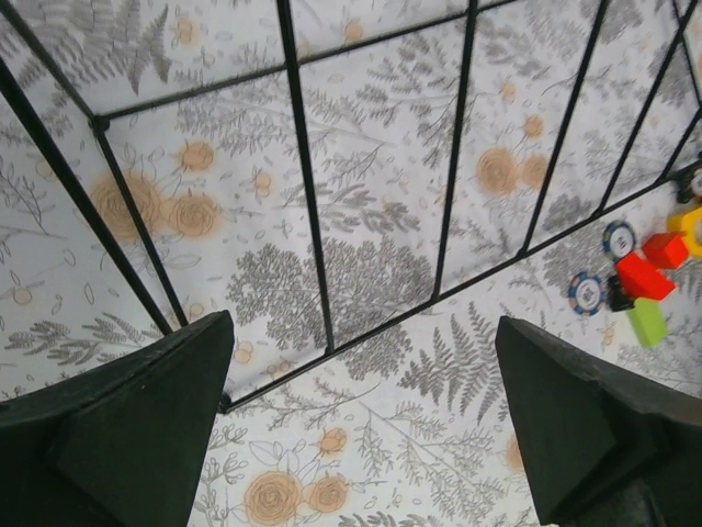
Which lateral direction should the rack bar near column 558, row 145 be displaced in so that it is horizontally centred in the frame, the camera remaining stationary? left
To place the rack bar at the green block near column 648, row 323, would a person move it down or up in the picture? down
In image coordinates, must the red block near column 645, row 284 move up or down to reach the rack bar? up
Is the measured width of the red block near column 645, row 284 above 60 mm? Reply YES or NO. NO
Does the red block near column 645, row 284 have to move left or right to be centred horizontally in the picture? left
